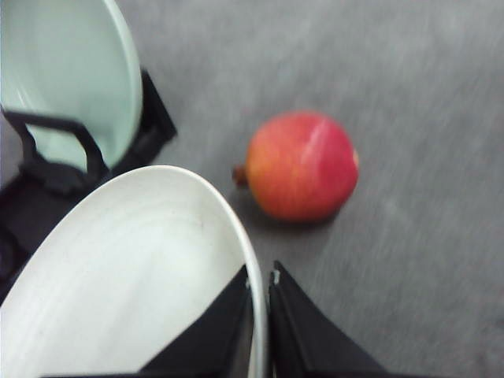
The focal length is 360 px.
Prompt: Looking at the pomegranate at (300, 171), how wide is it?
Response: 7.8 centimetres.

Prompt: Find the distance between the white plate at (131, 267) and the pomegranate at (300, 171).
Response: 11.1 centimetres.

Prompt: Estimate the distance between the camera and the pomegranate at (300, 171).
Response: 22.3 centimetres.

